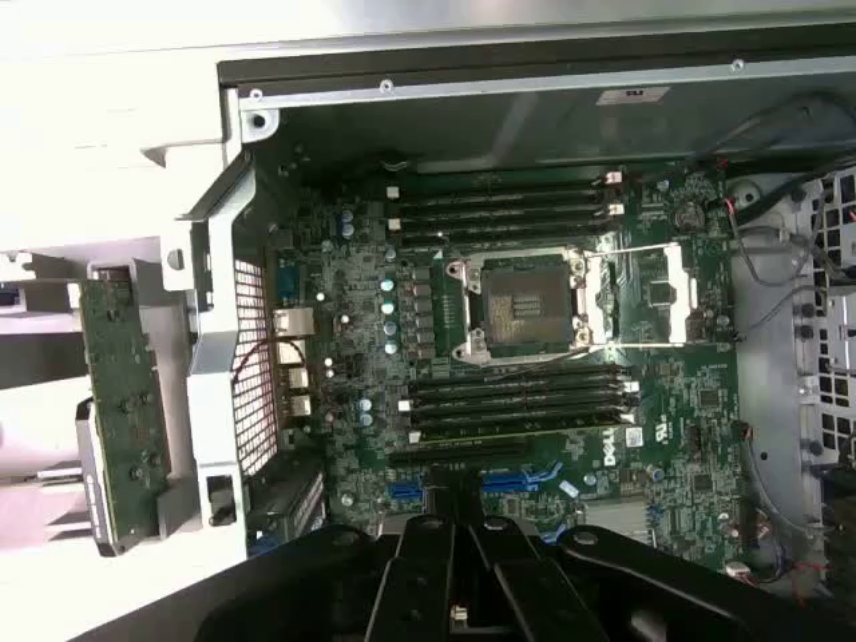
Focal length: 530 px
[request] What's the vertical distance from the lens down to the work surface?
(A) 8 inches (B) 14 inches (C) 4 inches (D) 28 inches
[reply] B
